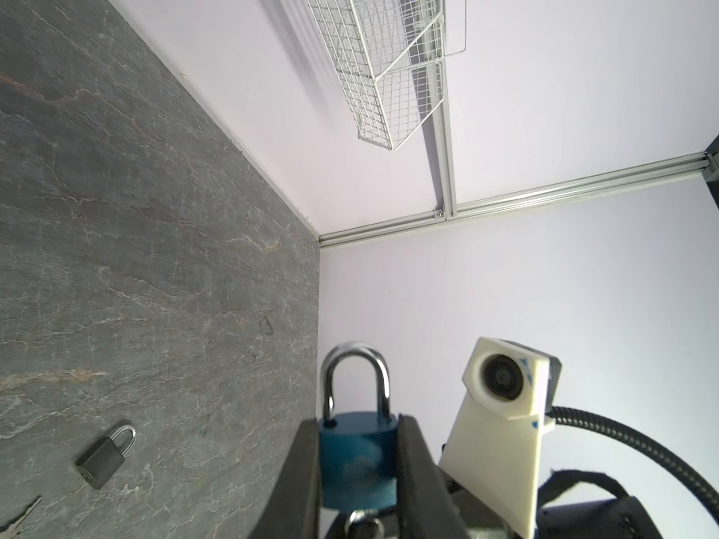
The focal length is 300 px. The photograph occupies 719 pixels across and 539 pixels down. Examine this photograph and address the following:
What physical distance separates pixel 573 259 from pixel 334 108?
642 mm

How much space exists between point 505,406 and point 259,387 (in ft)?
1.57

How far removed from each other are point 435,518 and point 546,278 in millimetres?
811

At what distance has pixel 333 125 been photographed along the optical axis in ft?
1.97

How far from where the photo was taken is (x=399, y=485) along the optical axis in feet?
0.25

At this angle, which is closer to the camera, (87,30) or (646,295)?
(87,30)

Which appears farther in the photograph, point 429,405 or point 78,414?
point 429,405

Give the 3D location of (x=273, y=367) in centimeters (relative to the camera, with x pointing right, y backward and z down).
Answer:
(-16.9, -59.3, 17.9)

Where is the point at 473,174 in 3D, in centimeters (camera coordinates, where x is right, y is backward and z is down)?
(27.1, -73.0, -21.4)

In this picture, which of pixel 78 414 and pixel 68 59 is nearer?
pixel 78 414

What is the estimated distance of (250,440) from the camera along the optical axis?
497 millimetres

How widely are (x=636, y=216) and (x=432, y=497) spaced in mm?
940

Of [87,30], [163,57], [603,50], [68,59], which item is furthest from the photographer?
[603,50]

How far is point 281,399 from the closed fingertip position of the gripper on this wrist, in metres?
0.56

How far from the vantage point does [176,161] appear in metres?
0.43

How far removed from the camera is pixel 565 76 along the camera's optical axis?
52.1 centimetres

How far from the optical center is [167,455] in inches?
14.11

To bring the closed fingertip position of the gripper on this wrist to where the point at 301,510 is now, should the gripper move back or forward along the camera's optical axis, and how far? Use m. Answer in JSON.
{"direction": "back", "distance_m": 0.035}

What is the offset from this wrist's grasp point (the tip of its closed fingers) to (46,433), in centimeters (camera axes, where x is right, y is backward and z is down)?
(-26.9, -16.2, 8.4)

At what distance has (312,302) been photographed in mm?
798

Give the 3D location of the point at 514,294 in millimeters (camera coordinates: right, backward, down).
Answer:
(376, -752, 56)

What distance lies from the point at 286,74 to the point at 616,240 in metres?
0.80

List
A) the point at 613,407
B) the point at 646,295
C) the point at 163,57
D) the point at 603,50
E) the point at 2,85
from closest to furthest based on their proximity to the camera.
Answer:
the point at 2,85
the point at 163,57
the point at 603,50
the point at 613,407
the point at 646,295

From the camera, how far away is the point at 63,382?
27.3 cm

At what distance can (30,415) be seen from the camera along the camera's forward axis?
24.9cm

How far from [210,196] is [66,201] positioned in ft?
0.69

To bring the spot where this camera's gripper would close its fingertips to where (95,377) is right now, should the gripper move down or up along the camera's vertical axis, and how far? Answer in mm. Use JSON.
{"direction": "down", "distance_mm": 51}
